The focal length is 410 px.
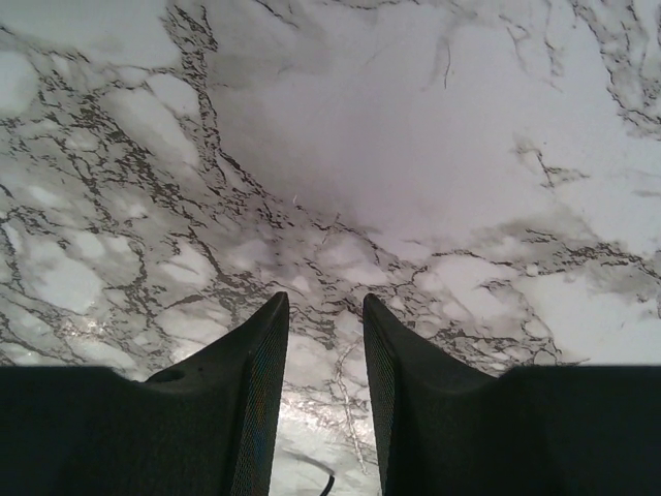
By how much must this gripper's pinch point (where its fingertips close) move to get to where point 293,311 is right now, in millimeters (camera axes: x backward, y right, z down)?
(-15, -9, 7)

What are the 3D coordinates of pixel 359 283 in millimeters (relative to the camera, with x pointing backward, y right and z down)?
(-164, 12, 14)

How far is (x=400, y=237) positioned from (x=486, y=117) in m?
0.055

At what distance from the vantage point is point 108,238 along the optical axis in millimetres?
146

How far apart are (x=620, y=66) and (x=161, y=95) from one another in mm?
166

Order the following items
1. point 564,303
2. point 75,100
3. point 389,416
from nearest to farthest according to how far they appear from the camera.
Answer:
point 389,416
point 75,100
point 564,303

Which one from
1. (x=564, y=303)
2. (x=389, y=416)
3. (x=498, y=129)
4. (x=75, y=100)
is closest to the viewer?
(x=389, y=416)

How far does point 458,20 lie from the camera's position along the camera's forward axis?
0.450 feet

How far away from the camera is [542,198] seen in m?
0.162

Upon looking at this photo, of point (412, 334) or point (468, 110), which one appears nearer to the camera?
point (412, 334)

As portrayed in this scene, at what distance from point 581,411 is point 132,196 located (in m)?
0.146

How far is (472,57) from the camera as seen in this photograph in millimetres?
142

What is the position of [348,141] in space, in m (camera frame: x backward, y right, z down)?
(-0.146, 0.007, -0.039)

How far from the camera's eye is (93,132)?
0.441ft

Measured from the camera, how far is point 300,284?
0.161m

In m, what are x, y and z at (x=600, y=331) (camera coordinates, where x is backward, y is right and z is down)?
(-0.188, 0.127, 0.038)

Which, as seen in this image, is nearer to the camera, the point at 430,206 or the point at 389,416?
the point at 389,416

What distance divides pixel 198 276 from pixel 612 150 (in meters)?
0.171

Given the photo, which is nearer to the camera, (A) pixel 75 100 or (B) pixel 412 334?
(B) pixel 412 334

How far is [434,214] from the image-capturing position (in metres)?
0.159

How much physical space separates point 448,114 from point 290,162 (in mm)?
60

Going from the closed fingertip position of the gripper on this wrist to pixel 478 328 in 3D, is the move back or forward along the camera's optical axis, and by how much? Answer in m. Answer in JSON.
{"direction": "forward", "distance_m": 0.029}

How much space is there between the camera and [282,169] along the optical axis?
0.480 feet

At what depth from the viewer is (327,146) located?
0.145m

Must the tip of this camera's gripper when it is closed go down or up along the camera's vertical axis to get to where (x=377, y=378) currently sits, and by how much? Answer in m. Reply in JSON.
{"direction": "down", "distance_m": 0.018}

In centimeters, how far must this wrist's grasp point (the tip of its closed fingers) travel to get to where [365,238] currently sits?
3.1

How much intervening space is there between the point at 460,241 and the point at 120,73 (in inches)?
5.37
